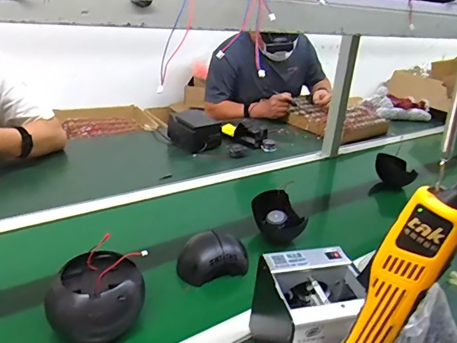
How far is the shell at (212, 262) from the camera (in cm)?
73.3
